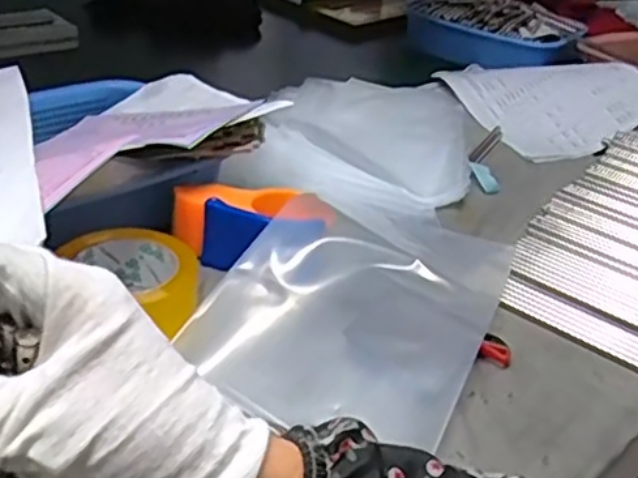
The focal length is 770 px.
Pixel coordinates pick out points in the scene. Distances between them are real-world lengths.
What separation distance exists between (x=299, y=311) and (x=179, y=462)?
0.357m

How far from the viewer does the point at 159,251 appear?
0.627 m

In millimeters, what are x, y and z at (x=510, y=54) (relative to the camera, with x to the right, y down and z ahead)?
(288, -278, 1142)

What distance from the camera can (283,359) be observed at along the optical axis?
55.9 centimetres

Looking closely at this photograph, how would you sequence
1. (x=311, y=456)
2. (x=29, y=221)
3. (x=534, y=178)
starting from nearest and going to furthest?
(x=311, y=456)
(x=29, y=221)
(x=534, y=178)

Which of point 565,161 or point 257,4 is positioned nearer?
point 565,161

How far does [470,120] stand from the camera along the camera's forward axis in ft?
3.289

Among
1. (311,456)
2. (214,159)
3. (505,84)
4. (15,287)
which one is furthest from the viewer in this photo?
(505,84)

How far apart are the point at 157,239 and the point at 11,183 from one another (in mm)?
117

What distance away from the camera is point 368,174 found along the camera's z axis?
815 millimetres

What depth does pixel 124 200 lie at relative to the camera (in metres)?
0.633

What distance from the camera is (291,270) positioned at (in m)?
0.606

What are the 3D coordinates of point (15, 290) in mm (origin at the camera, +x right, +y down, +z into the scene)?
(-88, 15, 231)

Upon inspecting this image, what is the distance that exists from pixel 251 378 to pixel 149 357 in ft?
1.039

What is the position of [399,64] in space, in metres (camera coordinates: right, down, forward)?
(0.136, -0.293, 1.287)

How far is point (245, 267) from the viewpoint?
0.600 meters

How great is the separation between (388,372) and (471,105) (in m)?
0.584

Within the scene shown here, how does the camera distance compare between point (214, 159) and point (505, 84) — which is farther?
point (505, 84)

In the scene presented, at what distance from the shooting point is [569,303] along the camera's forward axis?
2.200ft

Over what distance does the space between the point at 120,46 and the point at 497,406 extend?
0.920m

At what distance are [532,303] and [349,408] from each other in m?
0.220

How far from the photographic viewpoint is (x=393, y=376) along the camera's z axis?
551mm

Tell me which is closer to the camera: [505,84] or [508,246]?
[508,246]
